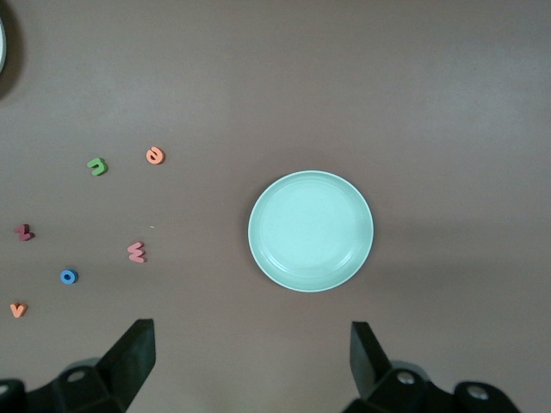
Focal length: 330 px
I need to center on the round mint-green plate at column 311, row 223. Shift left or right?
right
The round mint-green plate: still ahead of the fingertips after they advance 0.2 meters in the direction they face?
Yep
